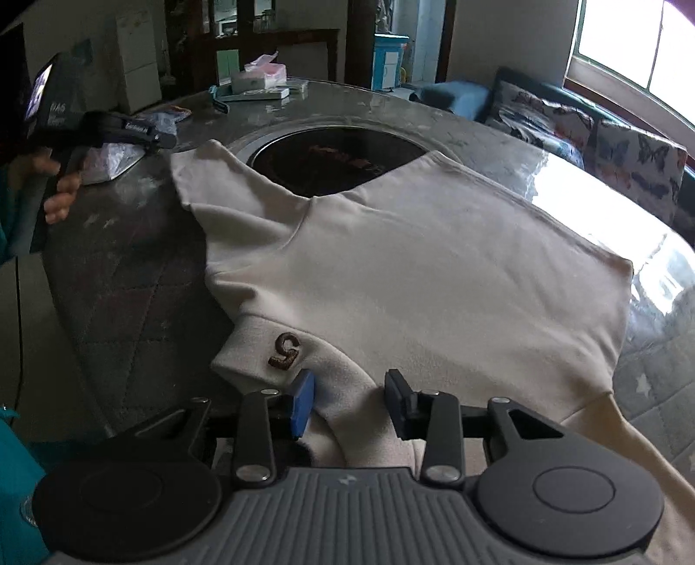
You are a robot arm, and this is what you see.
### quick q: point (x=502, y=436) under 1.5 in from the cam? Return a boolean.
false

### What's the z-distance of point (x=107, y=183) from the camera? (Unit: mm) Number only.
339

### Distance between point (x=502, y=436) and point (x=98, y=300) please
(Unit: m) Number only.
0.292

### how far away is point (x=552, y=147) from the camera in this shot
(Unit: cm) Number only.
126.4

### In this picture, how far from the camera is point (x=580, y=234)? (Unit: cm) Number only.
30.2

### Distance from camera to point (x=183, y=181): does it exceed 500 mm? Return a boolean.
false

